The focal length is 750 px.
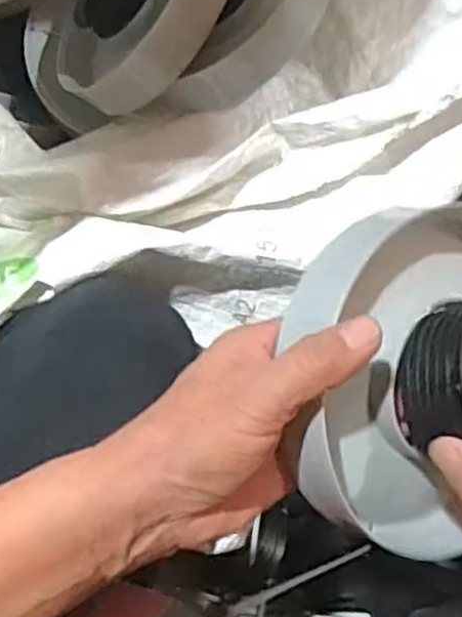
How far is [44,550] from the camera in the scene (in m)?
0.285

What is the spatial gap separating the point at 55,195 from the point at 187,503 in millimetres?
251

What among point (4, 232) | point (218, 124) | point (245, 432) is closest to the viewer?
point (245, 432)

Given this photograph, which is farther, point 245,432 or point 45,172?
point 45,172

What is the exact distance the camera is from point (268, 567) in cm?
54.4

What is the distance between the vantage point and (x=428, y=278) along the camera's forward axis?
0.360 meters

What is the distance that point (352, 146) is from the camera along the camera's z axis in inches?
19.63

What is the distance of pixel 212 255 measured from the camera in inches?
18.08

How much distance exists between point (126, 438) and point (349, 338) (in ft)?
0.311

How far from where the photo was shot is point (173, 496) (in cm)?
28.6

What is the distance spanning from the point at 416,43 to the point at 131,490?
353 millimetres

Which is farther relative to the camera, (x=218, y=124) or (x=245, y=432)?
(x=218, y=124)

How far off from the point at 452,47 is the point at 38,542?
39.1cm

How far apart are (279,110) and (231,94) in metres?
0.040

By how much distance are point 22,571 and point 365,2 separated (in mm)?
391

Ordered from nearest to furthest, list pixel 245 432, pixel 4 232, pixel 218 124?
pixel 245 432 < pixel 4 232 < pixel 218 124

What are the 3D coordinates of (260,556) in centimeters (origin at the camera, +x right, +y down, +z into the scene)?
(2.1, 17.9, 54.5)

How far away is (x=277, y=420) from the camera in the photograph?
0.919ft

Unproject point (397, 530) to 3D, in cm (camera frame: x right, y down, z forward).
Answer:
(7.9, 10.5, 35.6)

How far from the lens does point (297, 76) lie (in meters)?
0.521

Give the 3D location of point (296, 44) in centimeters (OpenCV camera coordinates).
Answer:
(4.3, -17.2, 49.2)

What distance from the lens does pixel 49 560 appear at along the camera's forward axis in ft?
0.942

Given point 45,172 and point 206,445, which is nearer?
point 206,445
